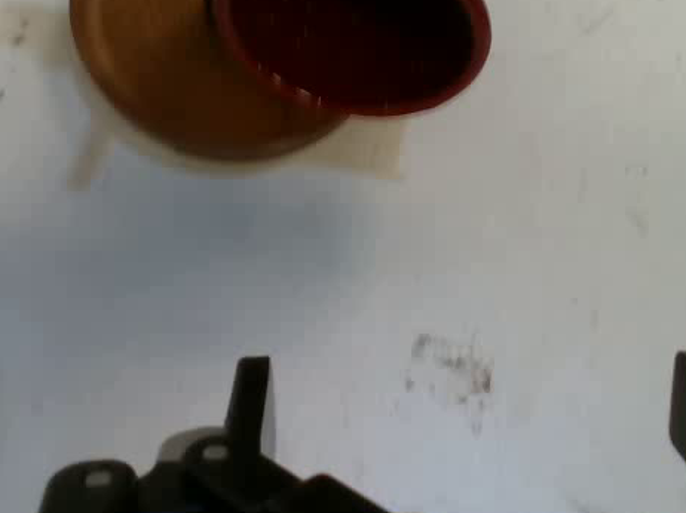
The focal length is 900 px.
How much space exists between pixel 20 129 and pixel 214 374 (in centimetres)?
14.1

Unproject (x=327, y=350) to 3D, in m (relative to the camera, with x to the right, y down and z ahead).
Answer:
(-0.006, 0.038, 0.364)

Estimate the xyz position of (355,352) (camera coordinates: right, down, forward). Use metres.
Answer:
(0.005, 0.039, 0.364)

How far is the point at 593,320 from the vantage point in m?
0.374

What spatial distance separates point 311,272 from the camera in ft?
1.230

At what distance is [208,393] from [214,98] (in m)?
0.126

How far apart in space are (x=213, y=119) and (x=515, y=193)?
5.30 inches

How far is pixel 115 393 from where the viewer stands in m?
0.353

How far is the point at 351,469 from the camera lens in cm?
34.9

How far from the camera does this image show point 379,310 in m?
0.371

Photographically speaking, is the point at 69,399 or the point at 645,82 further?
the point at 645,82

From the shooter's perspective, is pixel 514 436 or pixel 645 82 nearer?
pixel 514 436

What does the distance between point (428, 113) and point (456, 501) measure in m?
0.167

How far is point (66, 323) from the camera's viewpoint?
1.187 feet

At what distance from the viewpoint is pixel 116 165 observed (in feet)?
1.268

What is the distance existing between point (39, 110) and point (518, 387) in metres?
0.238

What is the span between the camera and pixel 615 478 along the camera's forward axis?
13.92 inches

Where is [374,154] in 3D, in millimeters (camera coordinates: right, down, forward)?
(14, -45, 395)

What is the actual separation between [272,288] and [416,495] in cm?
9.9

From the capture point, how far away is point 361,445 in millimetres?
352

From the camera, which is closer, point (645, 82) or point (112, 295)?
point (112, 295)
